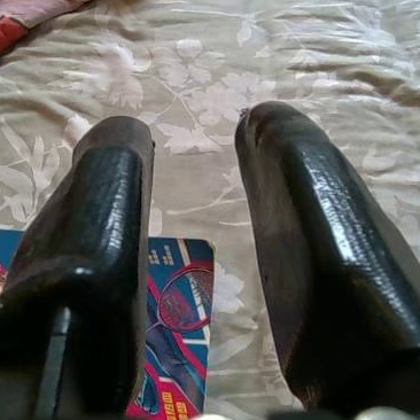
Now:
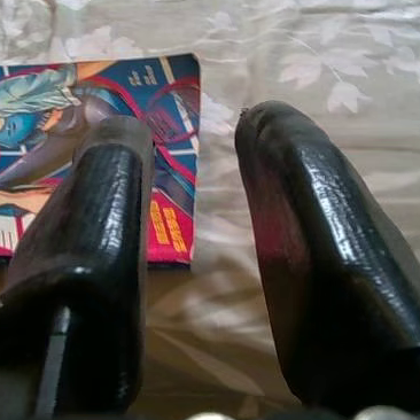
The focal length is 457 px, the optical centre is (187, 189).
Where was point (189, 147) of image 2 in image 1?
[202, 337]
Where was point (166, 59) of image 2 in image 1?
[183, 240]
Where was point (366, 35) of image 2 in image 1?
hidden
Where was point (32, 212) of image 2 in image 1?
hidden
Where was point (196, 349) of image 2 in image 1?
out of view
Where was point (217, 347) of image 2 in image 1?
out of view
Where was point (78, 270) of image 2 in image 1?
on the gripper
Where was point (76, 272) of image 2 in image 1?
on the gripper
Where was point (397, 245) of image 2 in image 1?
on the gripper
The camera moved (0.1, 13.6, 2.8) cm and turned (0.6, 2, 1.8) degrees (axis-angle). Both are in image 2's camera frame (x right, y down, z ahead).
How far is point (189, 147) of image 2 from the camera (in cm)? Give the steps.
In image 1: (202, 337)
Lens distortion: small
Corrected for the turn = (202, 337) rotated by (-0.6, -2, -1.8) degrees = (191, 342)
Parallax in y = 342 - 147 = 195 px
Pixels from centre = 342 - 189 = 153 px
Depth = (focal length * move down - pixels from centre * move ahead) / parallax = (457 * 13.6 - 153 * 2.8) / 195 = (6215.2 - 428.4) / 195 = 5786.8 / 195 = 29.7 cm
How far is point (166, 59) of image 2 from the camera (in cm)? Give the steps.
In image 1: (183, 240)
Lens distortion: small
Corrected for the turn = (183, 240) rotated by (-0.6, -2, -1.8) degrees = (169, 245)
Parallax in y = 245 - 59 = 186 px
Pixels from centre = 245 - 189 = 56 px
Depth = (focal length * move down - pixels from centre * move ahead) / parallax = (457 * 13.6 - 56 * 2.8) / 186 = (6215.2 - 156.8) / 186 = 6058.4 / 186 = 32.6 cm
